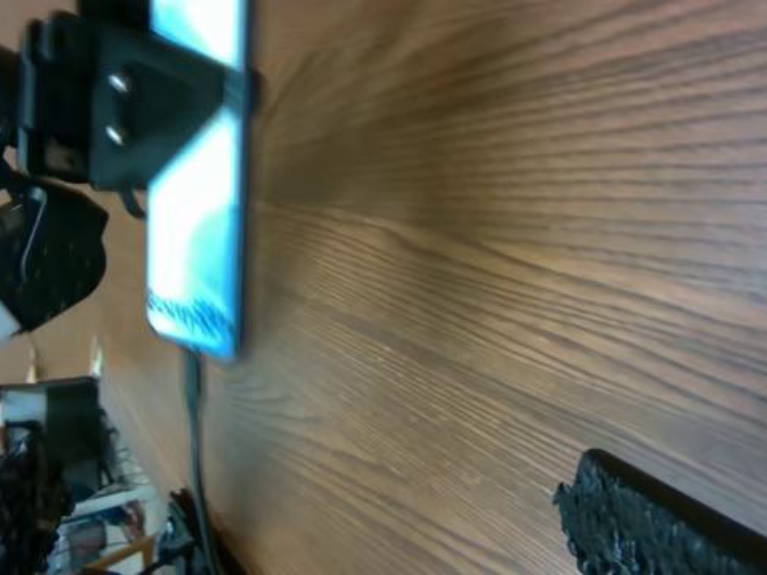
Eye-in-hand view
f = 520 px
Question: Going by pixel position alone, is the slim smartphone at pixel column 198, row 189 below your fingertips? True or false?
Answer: False.

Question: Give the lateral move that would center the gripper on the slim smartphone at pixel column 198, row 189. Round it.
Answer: Roughly 5 cm to the left.

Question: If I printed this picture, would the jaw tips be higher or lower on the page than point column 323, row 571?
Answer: In the picture, the jaw tips appear higher than point column 323, row 571.

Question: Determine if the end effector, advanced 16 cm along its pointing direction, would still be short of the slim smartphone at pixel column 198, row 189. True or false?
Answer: False

